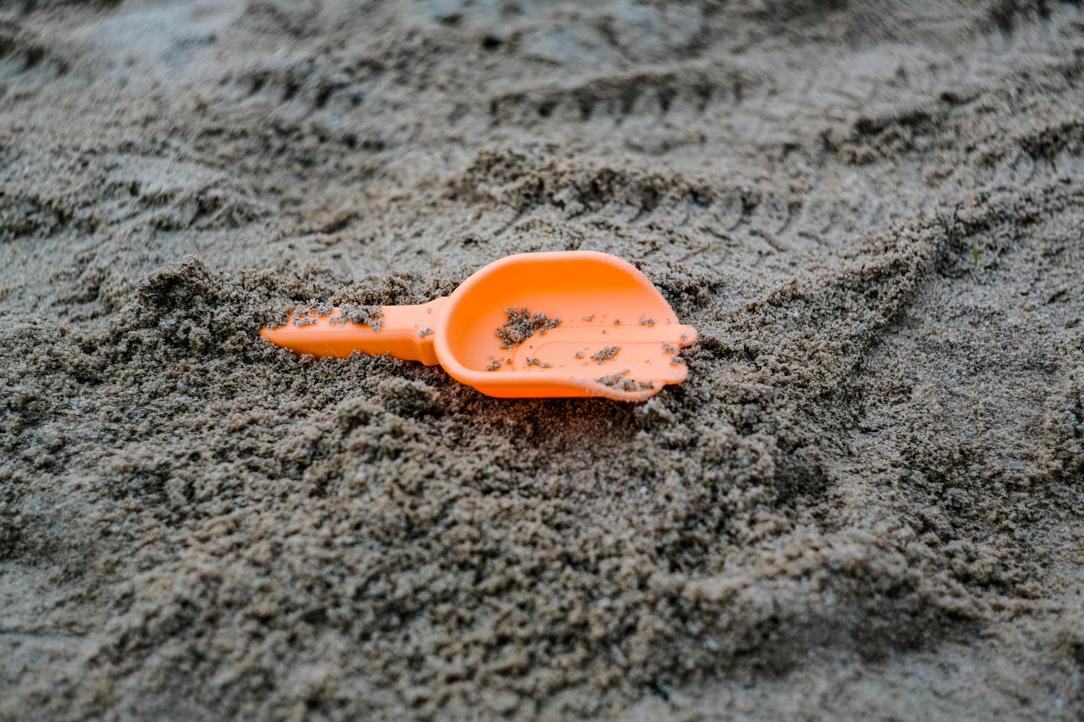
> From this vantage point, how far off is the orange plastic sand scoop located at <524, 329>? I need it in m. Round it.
0.38 m.
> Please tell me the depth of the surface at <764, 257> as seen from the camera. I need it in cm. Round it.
42 cm.
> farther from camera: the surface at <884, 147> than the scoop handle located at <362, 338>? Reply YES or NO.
YES.
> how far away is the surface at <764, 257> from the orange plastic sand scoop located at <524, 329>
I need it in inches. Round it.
5 in.
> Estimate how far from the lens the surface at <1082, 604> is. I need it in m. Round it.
0.32 m.
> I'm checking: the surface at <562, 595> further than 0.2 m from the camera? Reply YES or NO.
YES.
